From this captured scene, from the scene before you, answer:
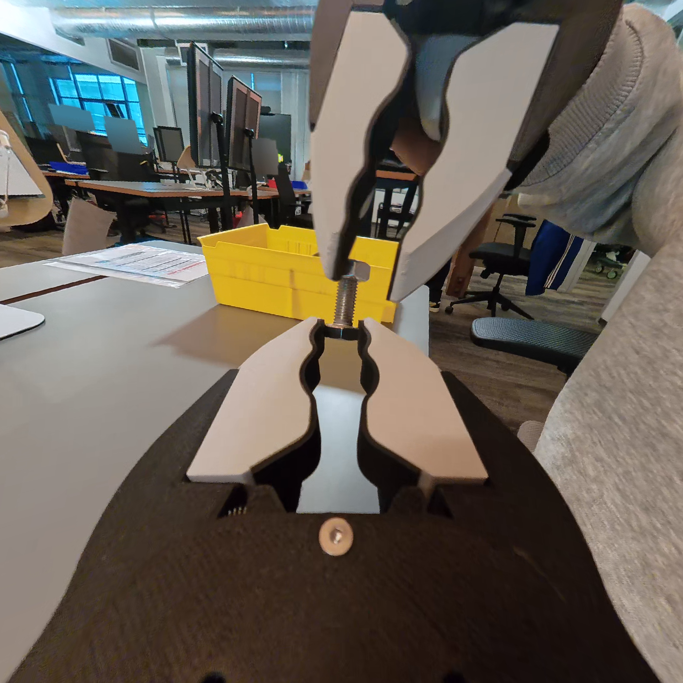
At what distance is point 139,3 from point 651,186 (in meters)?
6.827

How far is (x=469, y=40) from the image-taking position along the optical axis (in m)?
0.105

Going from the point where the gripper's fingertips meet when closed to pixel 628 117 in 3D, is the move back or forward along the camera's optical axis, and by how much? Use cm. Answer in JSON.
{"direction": "forward", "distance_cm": 4.5}

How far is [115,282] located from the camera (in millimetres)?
508

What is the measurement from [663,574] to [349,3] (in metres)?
0.287

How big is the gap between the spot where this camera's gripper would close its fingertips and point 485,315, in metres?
2.685

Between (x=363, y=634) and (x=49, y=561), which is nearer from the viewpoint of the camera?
(x=363, y=634)

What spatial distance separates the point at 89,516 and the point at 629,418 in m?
0.338

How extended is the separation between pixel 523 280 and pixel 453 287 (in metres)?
1.504

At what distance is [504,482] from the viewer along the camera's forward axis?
0.204 feet

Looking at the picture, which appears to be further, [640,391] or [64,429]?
[64,429]

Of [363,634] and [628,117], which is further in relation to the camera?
[628,117]

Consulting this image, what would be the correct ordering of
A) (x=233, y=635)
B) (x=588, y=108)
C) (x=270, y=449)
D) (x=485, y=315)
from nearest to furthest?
(x=233, y=635), (x=270, y=449), (x=588, y=108), (x=485, y=315)

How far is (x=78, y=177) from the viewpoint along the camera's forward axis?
9.112 feet

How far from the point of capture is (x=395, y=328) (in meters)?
0.453

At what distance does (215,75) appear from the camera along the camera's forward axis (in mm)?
983

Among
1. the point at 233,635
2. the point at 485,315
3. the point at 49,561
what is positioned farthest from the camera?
the point at 485,315

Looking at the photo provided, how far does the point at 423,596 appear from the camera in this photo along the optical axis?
4.3cm

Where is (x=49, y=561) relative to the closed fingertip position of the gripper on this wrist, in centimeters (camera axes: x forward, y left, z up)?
(1.2, 15.8, -12.9)

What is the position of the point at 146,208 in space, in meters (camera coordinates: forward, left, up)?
(2.271, 1.543, 1.056)

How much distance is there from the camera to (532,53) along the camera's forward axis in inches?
3.41

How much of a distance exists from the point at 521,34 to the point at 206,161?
122.6 centimetres

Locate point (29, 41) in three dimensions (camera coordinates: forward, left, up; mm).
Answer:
(4701, 5115, 4916)

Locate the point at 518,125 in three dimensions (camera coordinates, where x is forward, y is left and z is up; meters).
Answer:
(0.089, -0.055, 0.067)

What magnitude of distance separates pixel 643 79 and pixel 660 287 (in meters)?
0.128

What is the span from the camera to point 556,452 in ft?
0.622

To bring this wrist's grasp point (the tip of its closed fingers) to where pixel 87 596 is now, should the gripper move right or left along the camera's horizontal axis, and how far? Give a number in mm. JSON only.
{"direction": "left", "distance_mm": 40}
